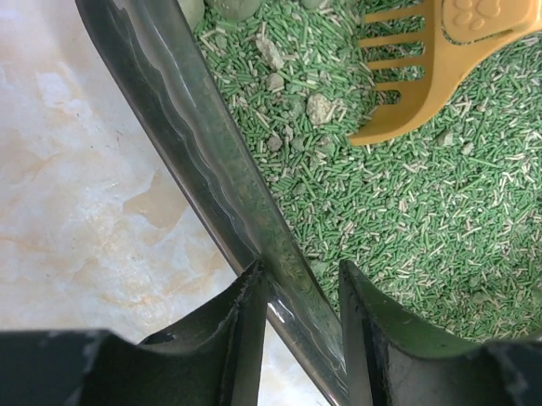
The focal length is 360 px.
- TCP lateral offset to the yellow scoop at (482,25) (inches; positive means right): 2.5
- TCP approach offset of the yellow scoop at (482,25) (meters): 0.057
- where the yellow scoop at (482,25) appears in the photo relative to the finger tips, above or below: above
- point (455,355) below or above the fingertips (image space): below
